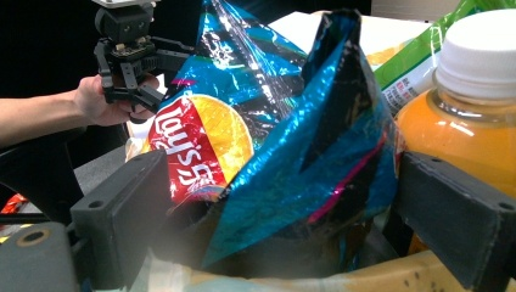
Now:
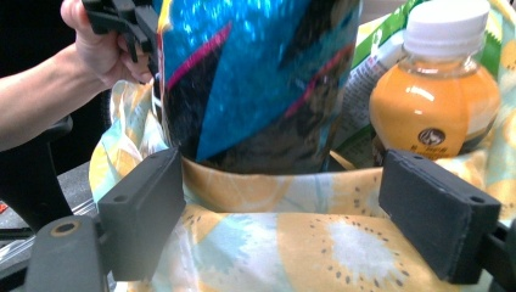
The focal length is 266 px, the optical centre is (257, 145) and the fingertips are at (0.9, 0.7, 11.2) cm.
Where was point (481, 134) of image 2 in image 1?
out of view
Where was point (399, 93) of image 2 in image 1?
[428, 128]
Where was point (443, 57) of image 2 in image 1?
[490, 100]
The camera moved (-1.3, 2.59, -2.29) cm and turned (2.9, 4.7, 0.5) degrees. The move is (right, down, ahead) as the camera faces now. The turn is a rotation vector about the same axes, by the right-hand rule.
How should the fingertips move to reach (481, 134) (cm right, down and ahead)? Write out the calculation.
In image 1: out of view, so can't triangulate
Depth by eye ≈ 12.4 cm
Right of the camera ≈ 10.6 cm
Down from the camera ≈ -0.5 cm
Offset = (right, down, depth) - fingertips = (10.6, -0.5, 12.4) - (0.9, 0.7, 11.2) = (9.7, -1.2, 1.2) cm
Between the fingers? no
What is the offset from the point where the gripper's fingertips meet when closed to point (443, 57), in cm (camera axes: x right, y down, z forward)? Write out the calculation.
In image 1: (490, 100)
Lens distortion: small
Corrected for the turn = (490, 100) rotated by (-2.9, -4.7, -0.5) degrees = (452, 114)
Parallax in y = 114 - 57 = 57 px
Pixels from centre = 114 - 145 = -31 px
Depth = (focal length · move down - pixels from centre · move ahead) / parallax = (266 · 2.59 - (-31) · (-2.29)) / 57 = (688.94 - 70.99) / 57 = 617.95 / 57 = 10.8 cm
Right of the camera ≈ 7.7 cm
Down from the camera ≈ -3.6 cm
Offset = (right, down, depth) - fingertips = (7.7, -3.6, 10.8) - (0.9, 0.7, 11.2) = (6.8, -4.3, -0.4) cm
Between the fingers? no
